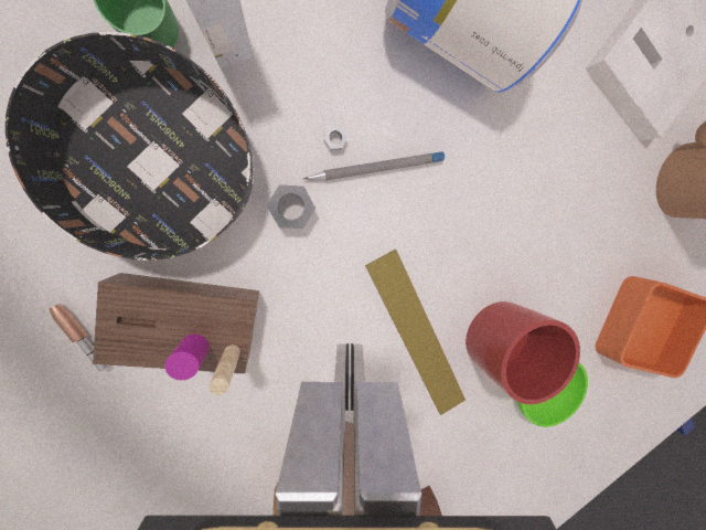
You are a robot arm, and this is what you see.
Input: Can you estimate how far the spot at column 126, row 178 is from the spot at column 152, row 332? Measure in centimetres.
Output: 11.1
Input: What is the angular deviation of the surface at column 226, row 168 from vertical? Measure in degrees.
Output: 90
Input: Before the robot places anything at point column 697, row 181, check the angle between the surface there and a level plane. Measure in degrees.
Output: 89
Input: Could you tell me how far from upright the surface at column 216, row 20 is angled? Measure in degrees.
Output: 0
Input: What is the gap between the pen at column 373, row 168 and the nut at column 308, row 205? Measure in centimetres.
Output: 0.6
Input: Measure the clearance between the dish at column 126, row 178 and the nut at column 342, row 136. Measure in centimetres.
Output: 5.5
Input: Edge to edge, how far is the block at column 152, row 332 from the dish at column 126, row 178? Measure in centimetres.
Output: 2.2
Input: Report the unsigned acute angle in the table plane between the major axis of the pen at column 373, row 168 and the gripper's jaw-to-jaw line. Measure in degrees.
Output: 10
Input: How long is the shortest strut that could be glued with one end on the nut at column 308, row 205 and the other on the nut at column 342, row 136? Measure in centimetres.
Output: 3.7
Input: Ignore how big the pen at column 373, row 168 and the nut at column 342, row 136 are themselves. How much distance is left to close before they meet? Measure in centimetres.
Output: 1.4
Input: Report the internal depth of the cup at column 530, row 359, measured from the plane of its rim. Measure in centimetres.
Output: 5.3
